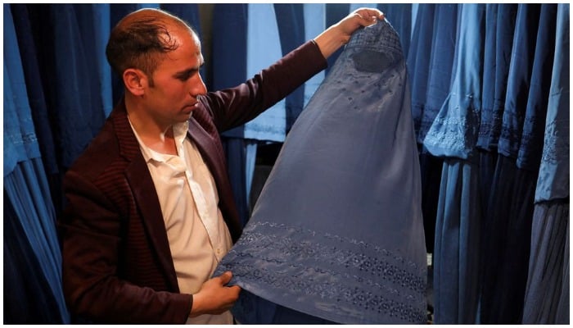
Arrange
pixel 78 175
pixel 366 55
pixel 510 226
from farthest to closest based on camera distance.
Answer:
pixel 510 226 > pixel 366 55 > pixel 78 175

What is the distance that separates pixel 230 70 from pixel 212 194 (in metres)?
0.50

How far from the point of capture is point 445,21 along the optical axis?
4.12 feet

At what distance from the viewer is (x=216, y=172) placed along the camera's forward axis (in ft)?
3.38

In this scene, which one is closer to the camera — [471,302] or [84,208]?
[84,208]

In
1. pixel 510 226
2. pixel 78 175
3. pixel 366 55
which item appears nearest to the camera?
pixel 78 175

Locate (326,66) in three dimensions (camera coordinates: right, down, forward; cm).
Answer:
(9, -21, 116)

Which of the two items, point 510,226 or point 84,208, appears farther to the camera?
point 510,226

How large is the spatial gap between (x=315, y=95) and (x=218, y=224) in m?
0.30

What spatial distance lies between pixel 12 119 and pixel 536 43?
43.9 inches

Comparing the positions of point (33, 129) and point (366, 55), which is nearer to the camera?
point (366, 55)

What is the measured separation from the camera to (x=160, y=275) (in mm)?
952

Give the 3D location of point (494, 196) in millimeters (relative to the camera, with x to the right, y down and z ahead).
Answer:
(470, 73, 1225)

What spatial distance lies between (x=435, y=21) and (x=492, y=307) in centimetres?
69

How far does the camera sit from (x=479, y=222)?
4.21 ft

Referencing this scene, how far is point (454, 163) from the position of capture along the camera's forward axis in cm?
127

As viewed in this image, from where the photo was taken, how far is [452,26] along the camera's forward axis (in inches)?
49.6

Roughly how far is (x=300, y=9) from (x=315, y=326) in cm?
86

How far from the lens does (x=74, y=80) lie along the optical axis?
1324 millimetres

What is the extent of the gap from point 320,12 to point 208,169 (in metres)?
0.59

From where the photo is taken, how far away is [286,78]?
3.79 ft

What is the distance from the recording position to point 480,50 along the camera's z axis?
117 centimetres

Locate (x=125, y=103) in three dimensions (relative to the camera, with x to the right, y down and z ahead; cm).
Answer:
(-28, -11, 95)
